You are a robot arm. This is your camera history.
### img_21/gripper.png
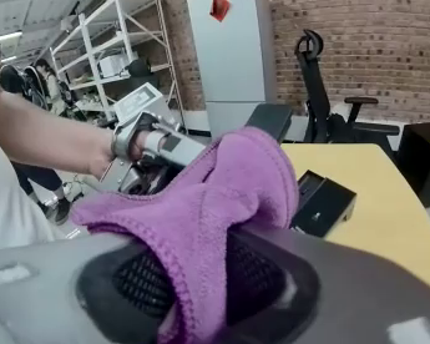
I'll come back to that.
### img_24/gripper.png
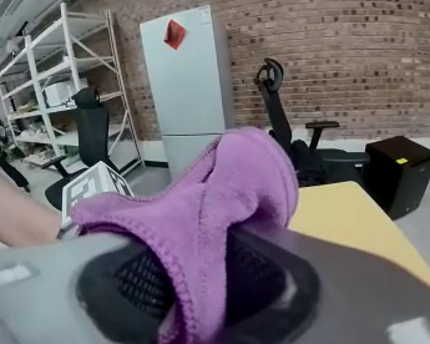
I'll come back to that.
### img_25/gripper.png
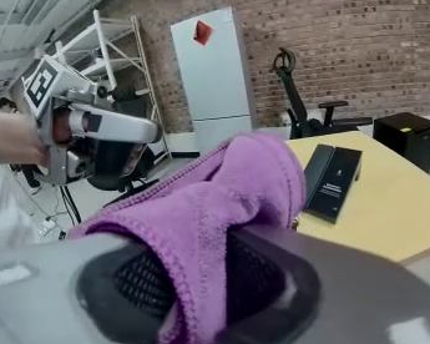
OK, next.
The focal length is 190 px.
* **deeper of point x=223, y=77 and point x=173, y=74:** Point x=173, y=74.
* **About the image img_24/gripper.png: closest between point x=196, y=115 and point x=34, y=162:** Point x=196, y=115.
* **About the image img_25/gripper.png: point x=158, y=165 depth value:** 236 cm.
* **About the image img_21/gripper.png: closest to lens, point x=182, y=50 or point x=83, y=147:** Point x=83, y=147.
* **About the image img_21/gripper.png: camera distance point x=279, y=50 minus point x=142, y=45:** -58 cm.
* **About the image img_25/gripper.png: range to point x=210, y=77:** 127 cm.
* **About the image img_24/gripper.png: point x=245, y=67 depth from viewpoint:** 143 cm.
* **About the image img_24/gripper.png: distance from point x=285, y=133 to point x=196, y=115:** 56 cm.
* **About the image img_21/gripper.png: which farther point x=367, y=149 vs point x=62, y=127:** Point x=367, y=149.
